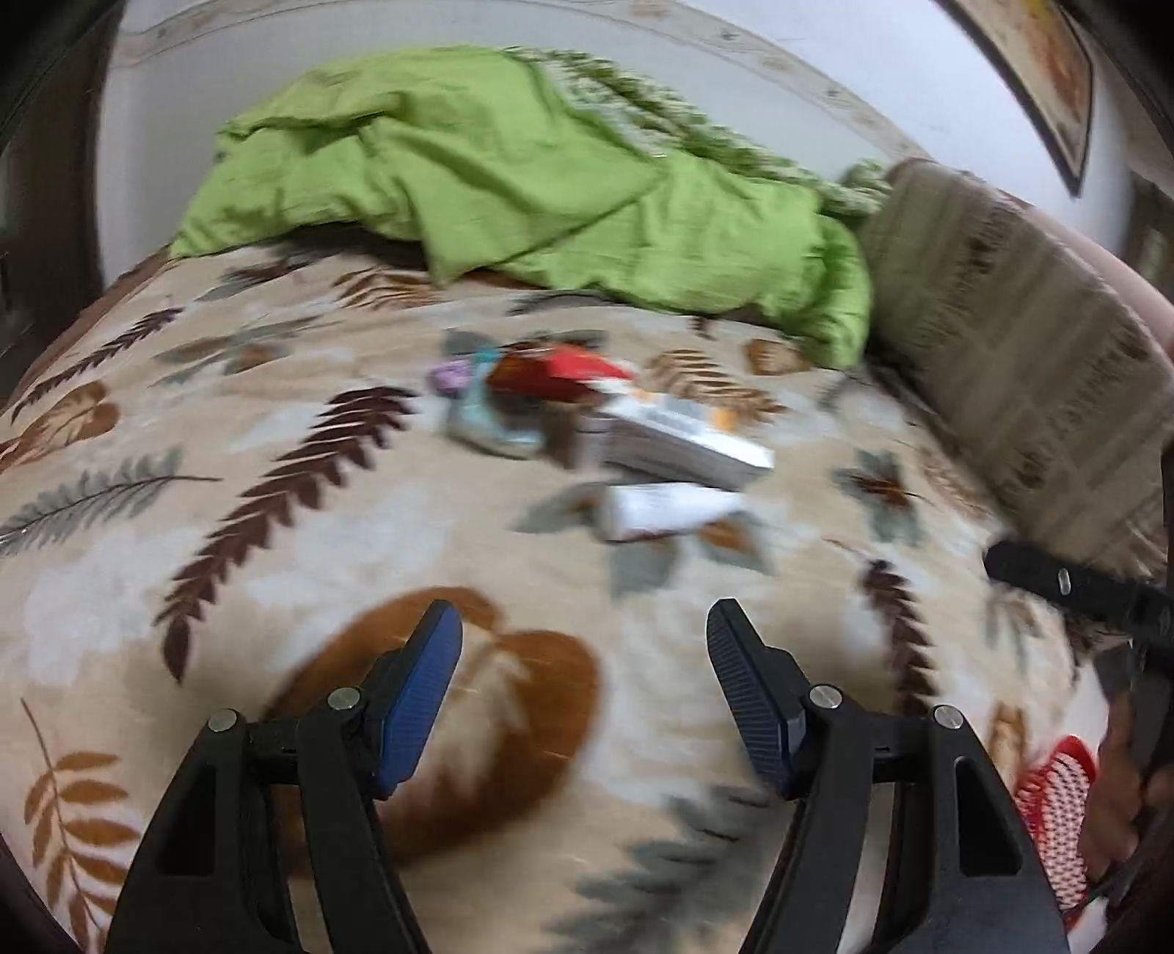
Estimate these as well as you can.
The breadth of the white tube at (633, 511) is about 2.8 centimetres.
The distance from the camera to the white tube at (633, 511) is 23.6 centimetres.
